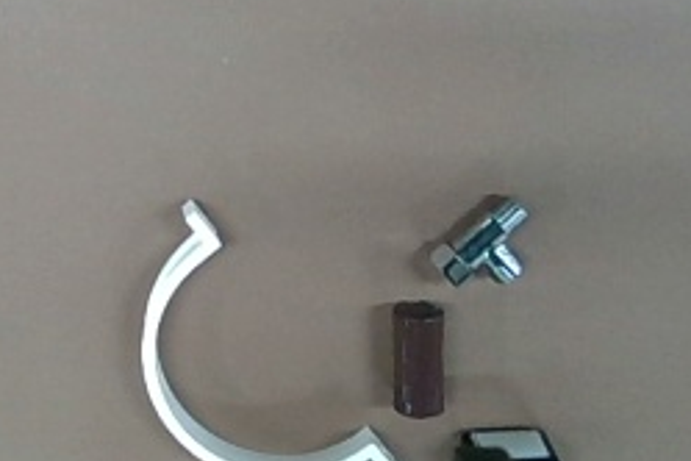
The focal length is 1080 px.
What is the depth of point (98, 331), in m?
0.631
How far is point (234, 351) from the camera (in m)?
0.633
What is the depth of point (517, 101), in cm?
61.3
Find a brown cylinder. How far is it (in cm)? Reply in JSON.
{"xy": [417, 323], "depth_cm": 60.8}
